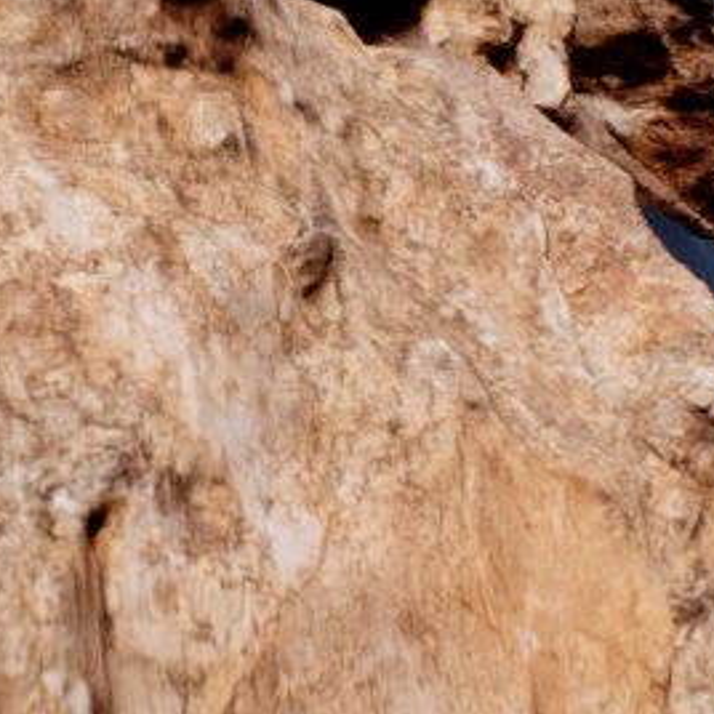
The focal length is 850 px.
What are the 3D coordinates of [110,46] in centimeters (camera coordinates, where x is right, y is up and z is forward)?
(-573, 725, 1848)

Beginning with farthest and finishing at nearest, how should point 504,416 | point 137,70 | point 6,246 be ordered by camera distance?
point 504,416 > point 137,70 > point 6,246

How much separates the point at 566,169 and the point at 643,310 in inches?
256

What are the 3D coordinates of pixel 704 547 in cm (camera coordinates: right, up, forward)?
(1253, -657, 3531)

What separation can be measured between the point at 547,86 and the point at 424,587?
112ft

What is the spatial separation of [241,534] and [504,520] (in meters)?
6.25

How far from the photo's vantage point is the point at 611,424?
23833 mm

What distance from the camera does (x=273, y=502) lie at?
53.4 ft

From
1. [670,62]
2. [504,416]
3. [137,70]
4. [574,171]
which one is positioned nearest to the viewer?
[137,70]

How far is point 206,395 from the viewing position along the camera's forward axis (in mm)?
15898

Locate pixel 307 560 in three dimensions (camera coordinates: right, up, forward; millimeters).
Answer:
(-968, -3499, 16148)

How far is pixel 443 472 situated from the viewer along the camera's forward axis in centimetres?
1821

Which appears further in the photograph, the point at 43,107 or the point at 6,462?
the point at 43,107

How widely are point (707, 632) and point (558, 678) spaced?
16.9 metres

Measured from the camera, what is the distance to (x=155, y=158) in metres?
18.5

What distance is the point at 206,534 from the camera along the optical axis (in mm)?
14898

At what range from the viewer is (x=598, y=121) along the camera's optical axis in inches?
2357

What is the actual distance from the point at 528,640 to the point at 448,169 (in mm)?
14434

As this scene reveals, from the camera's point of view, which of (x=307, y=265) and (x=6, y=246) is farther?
(x=307, y=265)

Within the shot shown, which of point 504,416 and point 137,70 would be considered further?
point 504,416

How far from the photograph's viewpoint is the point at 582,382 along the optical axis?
24781 millimetres

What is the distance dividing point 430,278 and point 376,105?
7009mm

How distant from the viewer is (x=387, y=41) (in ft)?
127
